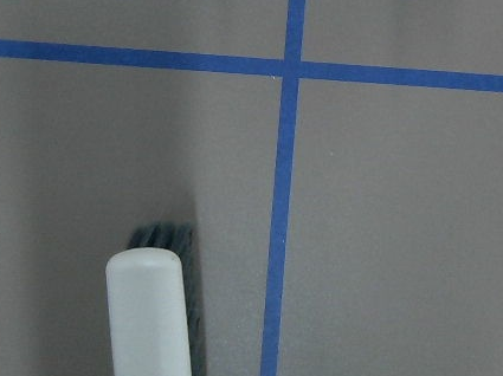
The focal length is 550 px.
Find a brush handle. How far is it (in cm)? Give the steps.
Location: (144, 276)
Edge pixels: (110, 330), (186, 323)
Apparent size = sqrt((186 - 110)**2 + (330 - 323)**2) = 76 px
Physical size ~ 3.8 cm
Depth = focal length * physical size / apparent size = 550 * 3.8 / 76 = 27.5 cm
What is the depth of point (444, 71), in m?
0.328
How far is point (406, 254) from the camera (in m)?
0.335
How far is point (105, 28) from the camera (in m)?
0.318
